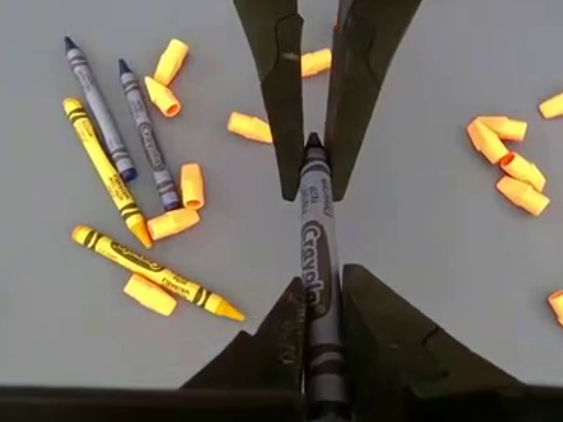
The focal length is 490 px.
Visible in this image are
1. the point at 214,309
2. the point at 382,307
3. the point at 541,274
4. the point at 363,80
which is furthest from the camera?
the point at 541,274

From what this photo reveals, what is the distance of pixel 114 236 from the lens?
242 mm

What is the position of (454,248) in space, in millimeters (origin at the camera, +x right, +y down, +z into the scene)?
(87, 19, 253)

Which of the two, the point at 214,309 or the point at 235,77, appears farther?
the point at 235,77

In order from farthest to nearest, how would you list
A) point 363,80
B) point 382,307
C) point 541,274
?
point 541,274 > point 363,80 > point 382,307

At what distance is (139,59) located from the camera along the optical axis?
10.59 inches

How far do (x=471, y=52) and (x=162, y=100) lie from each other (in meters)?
0.18

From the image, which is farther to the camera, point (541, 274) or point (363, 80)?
point (541, 274)

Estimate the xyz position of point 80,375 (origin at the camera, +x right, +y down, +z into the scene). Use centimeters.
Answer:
(-9.4, 7.7, 22.3)

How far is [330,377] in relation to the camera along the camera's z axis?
89 mm

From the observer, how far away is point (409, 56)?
11.09 inches

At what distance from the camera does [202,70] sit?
270mm

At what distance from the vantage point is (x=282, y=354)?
6.6cm

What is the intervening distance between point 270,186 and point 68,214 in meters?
0.10

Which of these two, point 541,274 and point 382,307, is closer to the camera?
point 382,307

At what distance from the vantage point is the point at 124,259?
9.15 inches

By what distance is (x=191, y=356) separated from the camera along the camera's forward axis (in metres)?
0.23

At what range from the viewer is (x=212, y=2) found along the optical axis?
0.28 meters

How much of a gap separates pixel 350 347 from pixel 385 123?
0.20m

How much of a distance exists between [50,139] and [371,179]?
17.1 cm

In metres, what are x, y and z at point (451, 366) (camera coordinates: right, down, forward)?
(0.022, 0.020, 0.065)

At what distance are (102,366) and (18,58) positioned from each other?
0.572 ft
